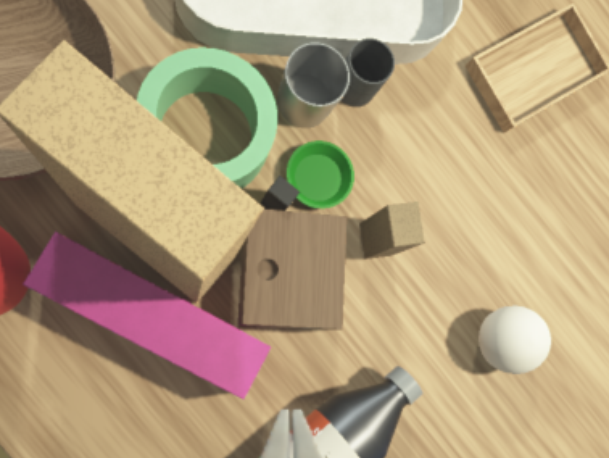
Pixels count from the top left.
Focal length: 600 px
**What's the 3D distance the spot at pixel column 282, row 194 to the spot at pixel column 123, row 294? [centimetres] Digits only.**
14

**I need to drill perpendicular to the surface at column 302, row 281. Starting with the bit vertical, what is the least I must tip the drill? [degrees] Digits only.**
0

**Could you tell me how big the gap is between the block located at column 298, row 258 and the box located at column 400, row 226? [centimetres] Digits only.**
2

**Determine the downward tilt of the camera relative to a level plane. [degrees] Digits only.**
75

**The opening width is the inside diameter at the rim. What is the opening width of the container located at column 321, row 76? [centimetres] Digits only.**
5

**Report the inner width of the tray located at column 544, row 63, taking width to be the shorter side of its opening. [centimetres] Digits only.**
7

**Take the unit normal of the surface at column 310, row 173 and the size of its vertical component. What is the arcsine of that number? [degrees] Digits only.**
90

